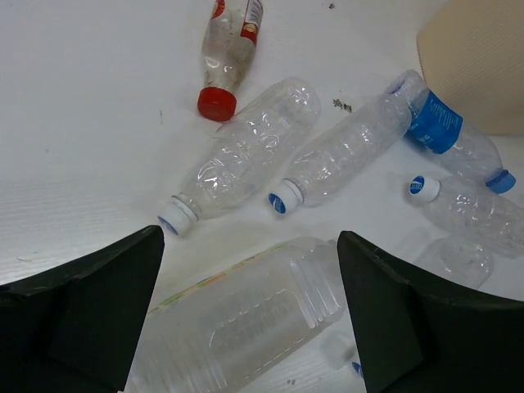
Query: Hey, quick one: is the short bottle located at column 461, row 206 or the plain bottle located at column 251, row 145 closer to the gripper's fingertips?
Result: the plain bottle
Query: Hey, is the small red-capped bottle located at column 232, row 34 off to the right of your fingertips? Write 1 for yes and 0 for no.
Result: 0
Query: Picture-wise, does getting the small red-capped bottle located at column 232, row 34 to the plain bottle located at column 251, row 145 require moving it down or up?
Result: down
